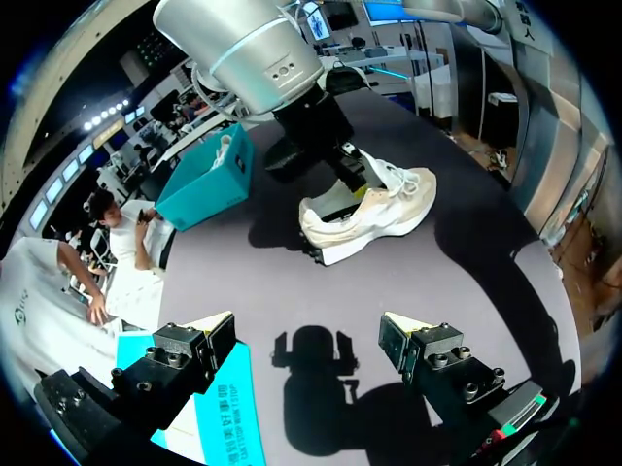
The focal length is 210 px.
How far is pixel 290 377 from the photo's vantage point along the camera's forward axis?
27.8 cm

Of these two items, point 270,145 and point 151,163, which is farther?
point 151,163

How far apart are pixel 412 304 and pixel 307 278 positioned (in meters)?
0.193

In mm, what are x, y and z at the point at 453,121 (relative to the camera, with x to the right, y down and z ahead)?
(1498, -1204, 1482)

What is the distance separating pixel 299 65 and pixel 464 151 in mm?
530

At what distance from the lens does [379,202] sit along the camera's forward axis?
0.303 metres

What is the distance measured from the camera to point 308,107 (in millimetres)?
181

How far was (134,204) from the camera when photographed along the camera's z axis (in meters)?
1.128

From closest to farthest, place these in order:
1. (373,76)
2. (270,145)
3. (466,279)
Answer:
(466,279)
(270,145)
(373,76)

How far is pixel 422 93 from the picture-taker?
144.2 cm

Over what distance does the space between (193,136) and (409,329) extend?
2.567m

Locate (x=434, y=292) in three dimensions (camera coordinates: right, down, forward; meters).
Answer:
(0.203, 0.089, 0.279)

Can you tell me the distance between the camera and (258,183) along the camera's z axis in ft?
2.028

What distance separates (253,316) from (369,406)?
10.39 inches

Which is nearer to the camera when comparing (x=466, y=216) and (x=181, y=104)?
(x=466, y=216)

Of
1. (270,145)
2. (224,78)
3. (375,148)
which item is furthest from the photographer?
(270,145)

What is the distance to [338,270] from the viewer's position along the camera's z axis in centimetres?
36.4

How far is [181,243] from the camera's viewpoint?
59.7 centimetres

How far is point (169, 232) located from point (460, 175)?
157.7 cm

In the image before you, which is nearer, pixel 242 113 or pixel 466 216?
pixel 466 216

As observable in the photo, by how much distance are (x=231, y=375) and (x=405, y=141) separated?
0.695 metres

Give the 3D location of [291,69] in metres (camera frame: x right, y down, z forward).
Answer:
(-0.015, -0.146, 0.134)

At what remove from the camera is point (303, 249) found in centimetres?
41.7
